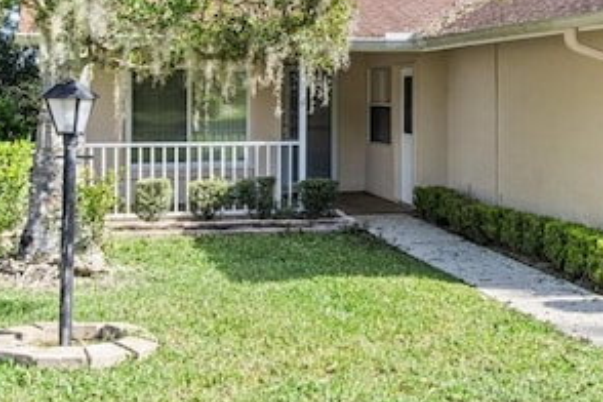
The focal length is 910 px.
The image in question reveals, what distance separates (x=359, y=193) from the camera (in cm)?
1517

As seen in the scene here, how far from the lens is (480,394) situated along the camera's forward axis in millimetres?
5036

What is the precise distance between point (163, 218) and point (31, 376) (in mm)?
6435

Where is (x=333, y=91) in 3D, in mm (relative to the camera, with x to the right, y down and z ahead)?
(518, -1781, 14697)

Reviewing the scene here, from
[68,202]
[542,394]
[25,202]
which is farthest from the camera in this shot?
[25,202]

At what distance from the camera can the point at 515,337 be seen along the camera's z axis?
625 centimetres

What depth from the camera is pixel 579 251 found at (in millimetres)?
8110

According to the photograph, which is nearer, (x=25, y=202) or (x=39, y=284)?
(x=39, y=284)

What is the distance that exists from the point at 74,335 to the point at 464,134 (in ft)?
23.8

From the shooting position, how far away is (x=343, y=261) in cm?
935

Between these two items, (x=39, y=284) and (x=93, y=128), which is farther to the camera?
(x=93, y=128)

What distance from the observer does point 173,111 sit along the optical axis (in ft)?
43.1

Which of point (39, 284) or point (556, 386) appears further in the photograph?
point (39, 284)

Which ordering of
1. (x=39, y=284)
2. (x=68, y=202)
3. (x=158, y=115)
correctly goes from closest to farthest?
1. (x=68, y=202)
2. (x=39, y=284)
3. (x=158, y=115)

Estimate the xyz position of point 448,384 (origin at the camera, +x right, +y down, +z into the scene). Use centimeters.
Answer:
(84, 105, 524)

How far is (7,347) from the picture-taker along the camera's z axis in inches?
235

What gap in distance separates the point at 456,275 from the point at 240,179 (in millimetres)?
4583

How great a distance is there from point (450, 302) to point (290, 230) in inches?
170

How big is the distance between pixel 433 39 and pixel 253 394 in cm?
741

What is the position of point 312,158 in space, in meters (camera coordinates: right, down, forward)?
(0.20, -0.70, 15.14)

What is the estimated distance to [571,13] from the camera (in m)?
8.23

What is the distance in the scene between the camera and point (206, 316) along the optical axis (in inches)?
277

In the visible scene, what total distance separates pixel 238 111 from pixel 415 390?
28.4 ft
